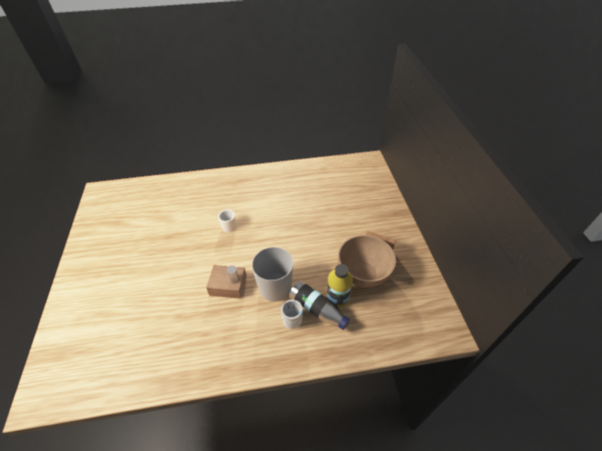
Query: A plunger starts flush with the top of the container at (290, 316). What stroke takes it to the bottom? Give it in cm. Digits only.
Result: 5.1
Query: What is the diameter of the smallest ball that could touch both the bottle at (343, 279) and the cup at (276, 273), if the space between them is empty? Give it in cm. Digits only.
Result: 8.4
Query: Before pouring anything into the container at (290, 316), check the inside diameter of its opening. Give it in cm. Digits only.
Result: 4.1
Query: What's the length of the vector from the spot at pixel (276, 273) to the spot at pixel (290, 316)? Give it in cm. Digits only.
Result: 12.5
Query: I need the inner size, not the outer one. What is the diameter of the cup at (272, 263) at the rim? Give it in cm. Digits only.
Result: 9.3
